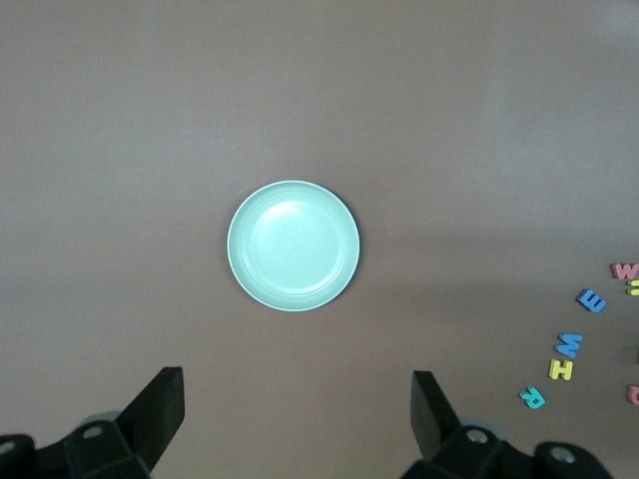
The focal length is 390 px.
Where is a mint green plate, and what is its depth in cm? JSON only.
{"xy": [294, 239], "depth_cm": 60.3}
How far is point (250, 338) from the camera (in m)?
0.63
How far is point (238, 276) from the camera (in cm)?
59.2
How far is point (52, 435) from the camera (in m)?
0.66
